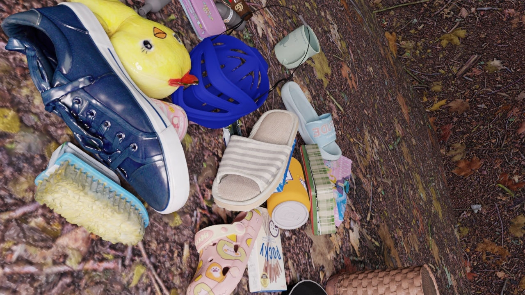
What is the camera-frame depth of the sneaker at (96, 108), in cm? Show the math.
Edges: (30, 9), (173, 212)
Real size parallel to the image plane ≈ 28.1 cm
Size in the image = sqrt((173 - 30)^2 + (212 - 9)^2) = 248 px
Focal length ≈ 380 px
Distance = focal length * real size / size in the image = 380 * 28.1 / 248 = 43.1 cm
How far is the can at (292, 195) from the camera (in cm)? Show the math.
Edges: (301, 167), (272, 220)
Real size parallel to the image plane ≈ 11.7 cm
Size in the image = sqrt((301 - 272)^2 + (220 - 167)^2) = 60 px
Distance = focal length * real size / size in the image = 380 * 11.7 / 60 = 74.1 cm
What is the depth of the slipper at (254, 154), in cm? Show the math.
Edges: (275, 109), (238, 211)
Real size parallel to the image plane ≈ 19.5 cm
Size in the image = sqrt((275 - 238)^2 + (211 - 109)^2) = 109 px
Distance = focal length * real size / size in the image = 380 * 19.5 / 109 = 68.0 cm
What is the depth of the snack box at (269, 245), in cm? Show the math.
Edges: (262, 208), (268, 292)
Real size parallel to the image plane ≈ 15.5 cm
Size in the image = sqrt((268 - 262)^2 + (292 - 208)^2) = 84 px
Distance = focal length * real size / size in the image = 380 * 15.5 / 84 = 70.1 cm
